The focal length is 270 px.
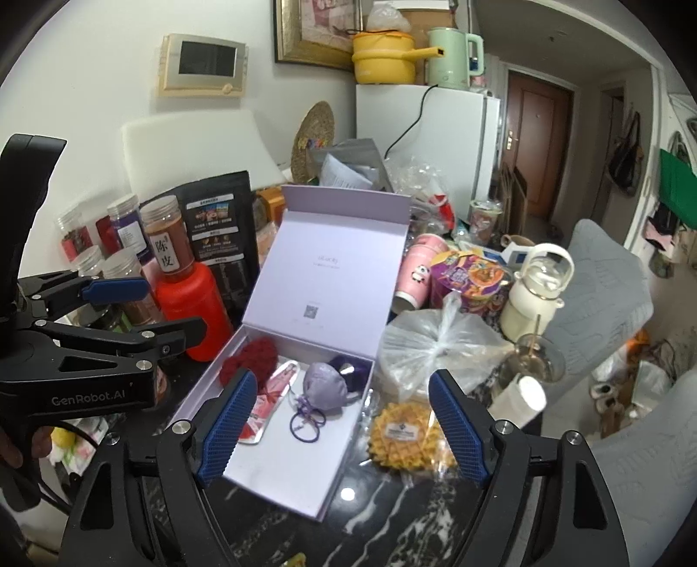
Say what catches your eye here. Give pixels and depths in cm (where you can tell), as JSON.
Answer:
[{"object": "purple noodle cup", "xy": [467, 278], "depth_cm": 42.1}, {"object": "lilac gift box", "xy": [279, 479], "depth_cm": 27.5}, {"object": "red fuzzy heart", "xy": [248, 360], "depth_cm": 36.1}, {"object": "knotted clear plastic bag", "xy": [436, 344]}, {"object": "white fridge", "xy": [426, 144], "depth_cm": 77.4}, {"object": "cream kettle", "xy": [538, 287], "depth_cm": 35.0}]

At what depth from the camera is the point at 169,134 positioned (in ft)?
1.25

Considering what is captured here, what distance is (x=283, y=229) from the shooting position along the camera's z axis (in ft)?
1.51

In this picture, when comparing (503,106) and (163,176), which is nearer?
(163,176)

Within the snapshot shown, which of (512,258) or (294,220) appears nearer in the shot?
(294,220)

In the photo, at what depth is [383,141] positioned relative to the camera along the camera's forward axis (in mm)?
834

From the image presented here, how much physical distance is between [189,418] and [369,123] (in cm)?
99.4

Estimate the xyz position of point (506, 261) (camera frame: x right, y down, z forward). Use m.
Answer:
(0.362, -0.080, 0.513)

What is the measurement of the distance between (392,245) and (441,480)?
0.35 metres

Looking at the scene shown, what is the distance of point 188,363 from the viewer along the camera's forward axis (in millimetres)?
412

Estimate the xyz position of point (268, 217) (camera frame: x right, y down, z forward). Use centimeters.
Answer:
(-17.0, -18.3, 58.0)

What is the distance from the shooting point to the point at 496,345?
288 millimetres

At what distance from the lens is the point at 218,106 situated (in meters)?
0.45

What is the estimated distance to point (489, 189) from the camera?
2.555 ft

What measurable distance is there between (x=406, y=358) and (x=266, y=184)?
0.47 m

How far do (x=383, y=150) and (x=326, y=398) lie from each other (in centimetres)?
86.3

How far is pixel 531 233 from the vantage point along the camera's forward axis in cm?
238.8

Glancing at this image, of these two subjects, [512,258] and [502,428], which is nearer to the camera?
[502,428]
